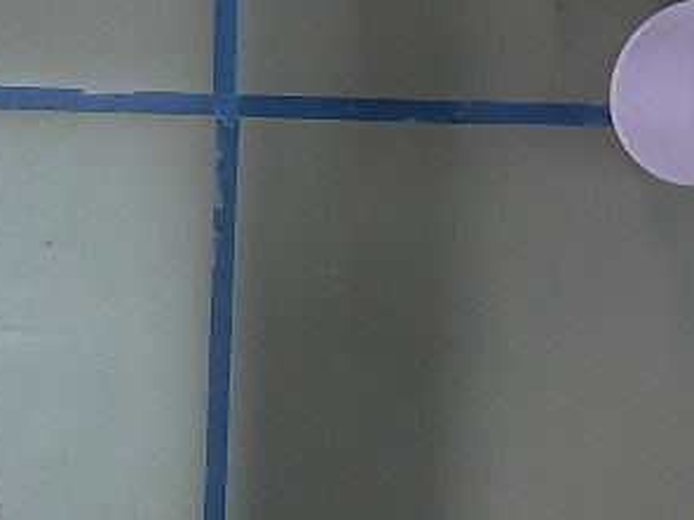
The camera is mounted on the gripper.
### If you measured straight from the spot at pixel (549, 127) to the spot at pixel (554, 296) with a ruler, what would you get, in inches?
~3.0in

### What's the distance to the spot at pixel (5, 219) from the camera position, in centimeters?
~47.4cm

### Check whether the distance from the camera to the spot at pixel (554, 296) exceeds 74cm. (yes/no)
no

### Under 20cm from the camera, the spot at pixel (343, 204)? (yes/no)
no

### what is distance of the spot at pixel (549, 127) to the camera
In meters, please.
~0.498m

